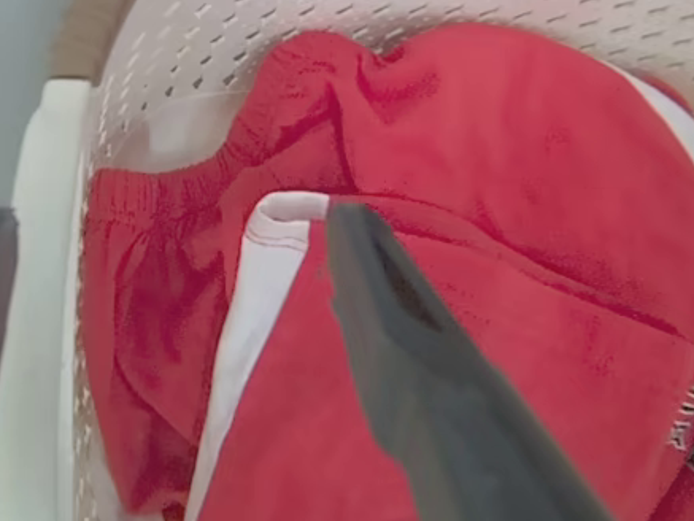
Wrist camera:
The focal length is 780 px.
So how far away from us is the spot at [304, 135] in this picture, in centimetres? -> About 23.4 cm from the camera.
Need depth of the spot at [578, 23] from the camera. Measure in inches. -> 9.9 in, roughly.
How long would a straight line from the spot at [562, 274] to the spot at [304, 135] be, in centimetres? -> Just about 8.6 cm.
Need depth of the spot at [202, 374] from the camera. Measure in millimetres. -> About 237 mm.
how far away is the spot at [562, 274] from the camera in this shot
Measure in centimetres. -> 25.0 cm from the camera.
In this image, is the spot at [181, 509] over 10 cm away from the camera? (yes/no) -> yes
